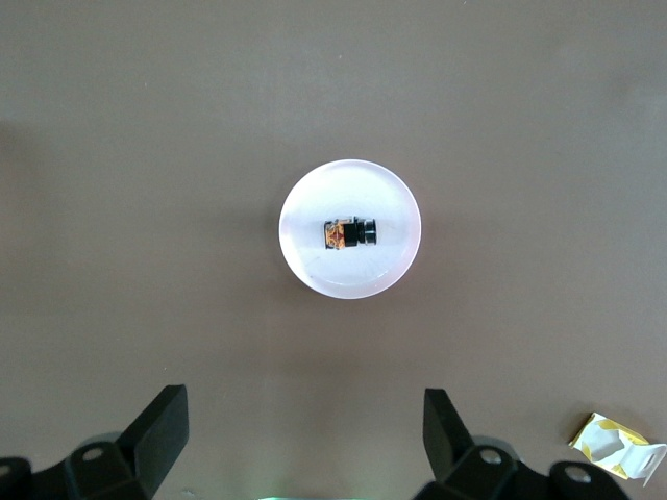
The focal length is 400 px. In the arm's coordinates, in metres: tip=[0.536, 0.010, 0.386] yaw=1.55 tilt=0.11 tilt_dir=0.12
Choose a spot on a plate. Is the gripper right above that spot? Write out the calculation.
Plate: at (344, 188)
Spot straight below the gripper: (320, 232)
Gap right in the picture ≈ 0.032 m
Gap up in the picture ≈ 0.060 m
Picture right, in the arm's axes = (cos(yaw), sin(yaw)) = (cos(1.55), sin(1.55)) = (0.021, 1.000)
Picture up, in the arm's axes = (-sin(yaw), cos(yaw)) = (-1.000, 0.021)
Move = gap right × picture right + gap up × picture up = 0.032 × (0.021, 1.000) + 0.060 × (-1.000, 0.021) = (-0.059, 0.033) m
Goal = tip + move = (0.536, 0.010) + (-0.059, 0.033) = (0.477, 0.043) m
Length of the move = √((-0.059)² + 0.033²) = 0.068 m
Lined up (within 0.02 m)? 0.068 ≥ 0.02, so no
